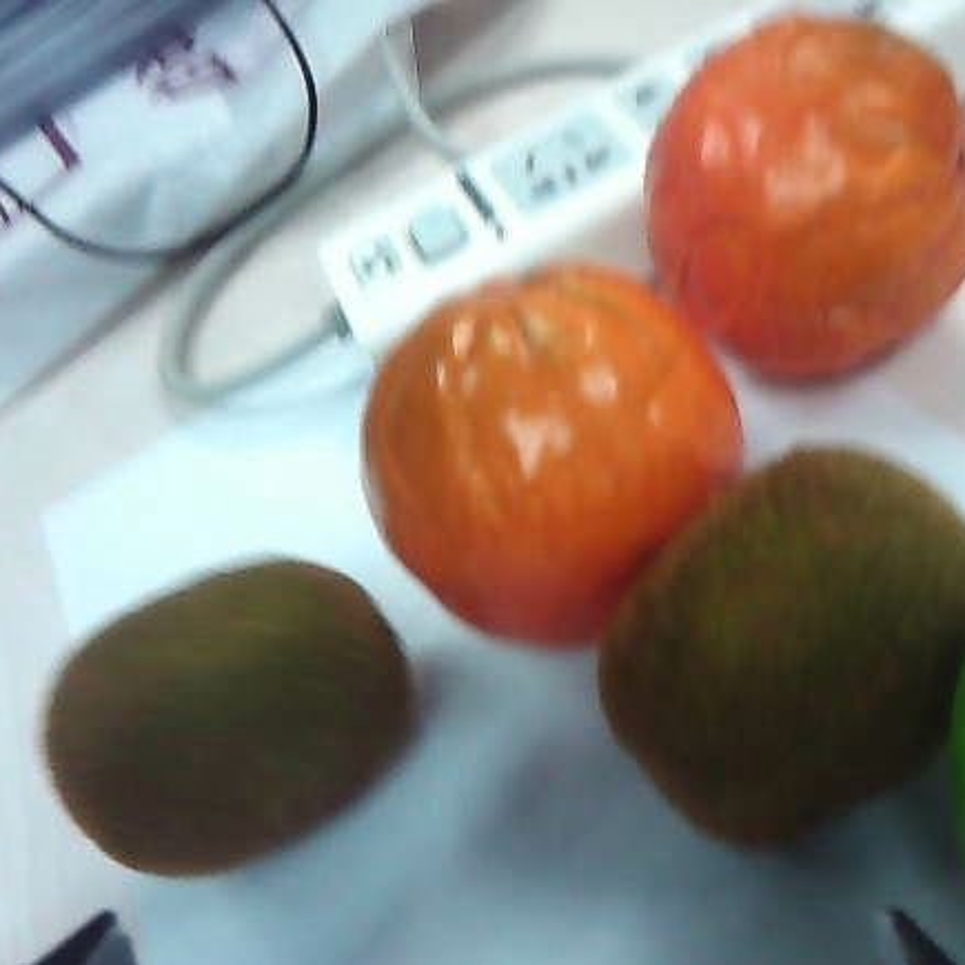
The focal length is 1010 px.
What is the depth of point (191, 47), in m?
0.42
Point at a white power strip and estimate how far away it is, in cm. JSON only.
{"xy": [555, 189], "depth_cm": 27.5}
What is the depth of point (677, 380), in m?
0.18
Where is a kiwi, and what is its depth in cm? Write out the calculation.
Pixel: (784, 653)
Edges: (654, 782), (955, 510)
Apparent size = √((955 - 654)² + (782 - 510)²) = 406 px
True size ≈ 6.7 cm
Depth = focal length × true size / apparent size = 1010 × 6.7 / 406 = 16.7 cm
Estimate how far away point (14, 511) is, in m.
0.33
